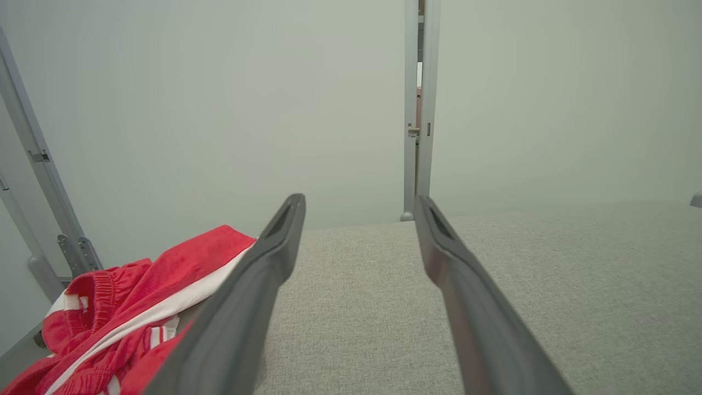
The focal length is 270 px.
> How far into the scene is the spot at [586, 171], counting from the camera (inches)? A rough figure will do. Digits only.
30
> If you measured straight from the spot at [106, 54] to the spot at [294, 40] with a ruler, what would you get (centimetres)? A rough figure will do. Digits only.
45
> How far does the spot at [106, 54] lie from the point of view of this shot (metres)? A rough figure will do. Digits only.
0.61
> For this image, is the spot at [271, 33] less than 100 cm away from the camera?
yes
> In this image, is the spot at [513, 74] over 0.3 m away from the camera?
yes
